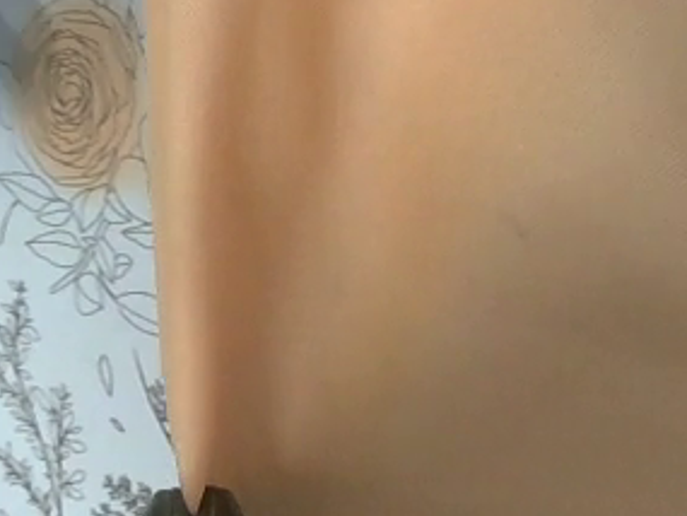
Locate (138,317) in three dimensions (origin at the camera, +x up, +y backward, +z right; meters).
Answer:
(-0.012, -0.195, -0.043)

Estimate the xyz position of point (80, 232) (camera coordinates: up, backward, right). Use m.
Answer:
(0.006, -0.200, -0.056)

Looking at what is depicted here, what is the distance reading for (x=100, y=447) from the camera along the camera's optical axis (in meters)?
0.205

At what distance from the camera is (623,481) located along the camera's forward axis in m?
0.140

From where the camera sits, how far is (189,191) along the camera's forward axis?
153 mm

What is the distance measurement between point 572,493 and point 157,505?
0.062 meters

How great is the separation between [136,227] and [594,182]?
0.093 metres

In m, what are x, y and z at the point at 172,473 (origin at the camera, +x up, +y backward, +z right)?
(-0.045, -0.195, -0.036)

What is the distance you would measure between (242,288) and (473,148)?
42mm

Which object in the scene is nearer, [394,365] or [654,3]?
[654,3]

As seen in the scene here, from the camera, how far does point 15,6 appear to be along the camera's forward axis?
203mm

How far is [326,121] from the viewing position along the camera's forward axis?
15.2cm

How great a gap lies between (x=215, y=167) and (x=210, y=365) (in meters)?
0.032

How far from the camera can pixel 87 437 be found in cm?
20.7

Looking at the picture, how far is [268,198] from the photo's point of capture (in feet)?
0.507

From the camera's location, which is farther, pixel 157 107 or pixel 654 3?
pixel 157 107

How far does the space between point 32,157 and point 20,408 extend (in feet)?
0.197

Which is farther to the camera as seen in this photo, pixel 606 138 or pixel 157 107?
pixel 157 107

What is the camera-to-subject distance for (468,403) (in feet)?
0.487

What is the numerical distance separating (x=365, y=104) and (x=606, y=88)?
35 millimetres

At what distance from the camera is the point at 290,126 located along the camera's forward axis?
153 mm
